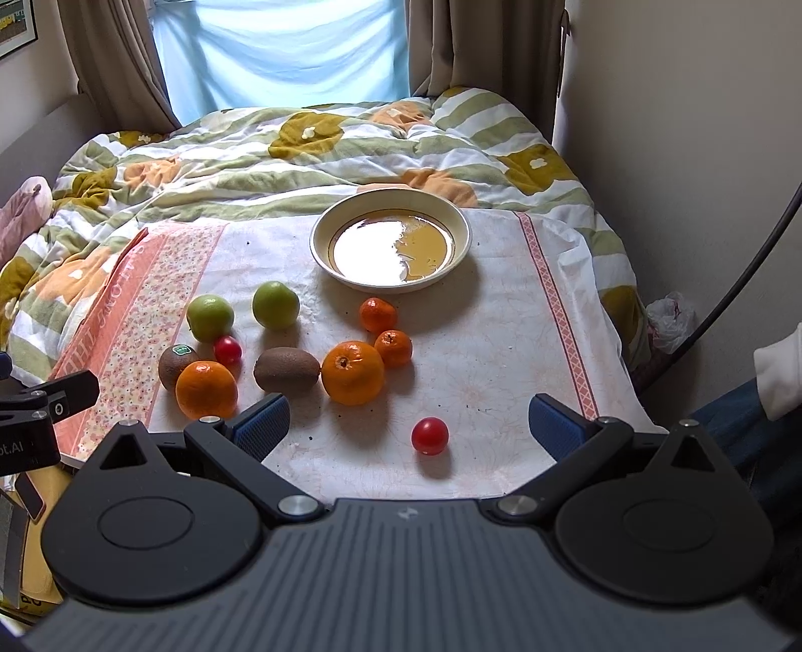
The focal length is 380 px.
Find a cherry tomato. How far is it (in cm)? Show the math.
Pixel: (430, 433)
Opposite edges: (411, 436), (448, 436)
Apparent size = 448 − 411 = 37 px
Real size ≈ 3.1 cm
Depth = focal length × real size / apparent size = 380 × 3.1 / 37 = 31.8 cm
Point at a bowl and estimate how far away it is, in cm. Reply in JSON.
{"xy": [382, 240], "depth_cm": 48.8}
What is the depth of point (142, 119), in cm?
125.6
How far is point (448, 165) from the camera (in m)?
0.932
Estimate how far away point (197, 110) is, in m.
1.432
